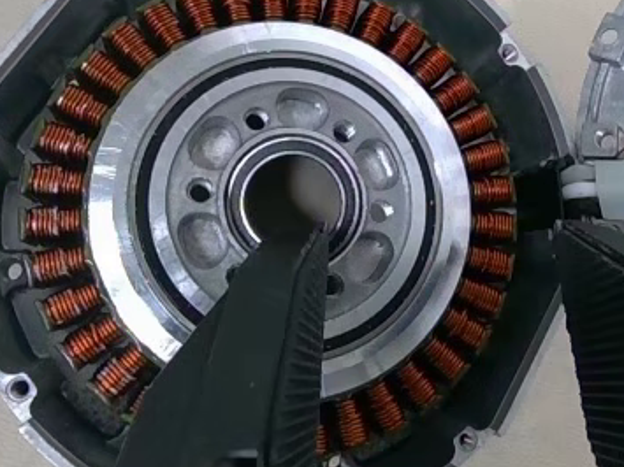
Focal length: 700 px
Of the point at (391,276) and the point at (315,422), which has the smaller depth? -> the point at (315,422)
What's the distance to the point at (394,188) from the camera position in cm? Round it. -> around 11 centimeters
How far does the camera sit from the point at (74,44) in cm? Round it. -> around 11 centimeters
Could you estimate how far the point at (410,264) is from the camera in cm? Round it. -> around 11 centimeters
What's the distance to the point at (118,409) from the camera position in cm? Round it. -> around 11 centimeters
